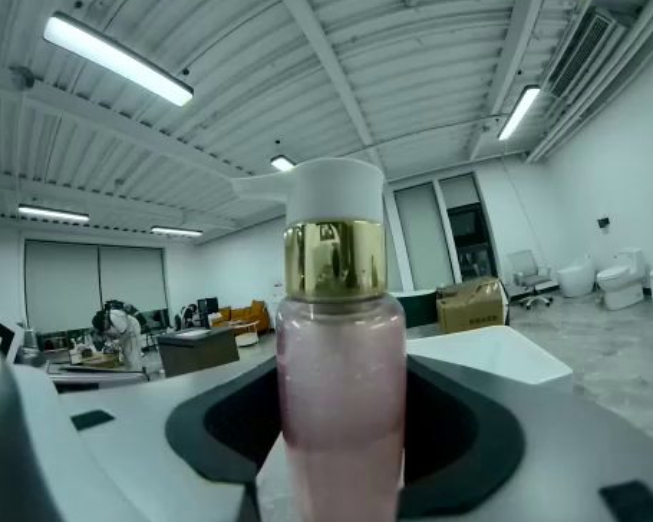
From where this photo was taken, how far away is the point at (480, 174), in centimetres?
About 337.2 centimetres.
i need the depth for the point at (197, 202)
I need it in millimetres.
Estimated at 3810 millimetres.
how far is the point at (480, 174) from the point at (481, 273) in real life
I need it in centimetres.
The distance is about 191.3 centimetres.
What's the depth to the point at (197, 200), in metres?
It's 3.683 metres away.
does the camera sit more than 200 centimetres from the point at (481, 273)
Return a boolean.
true
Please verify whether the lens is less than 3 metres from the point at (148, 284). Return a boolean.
false
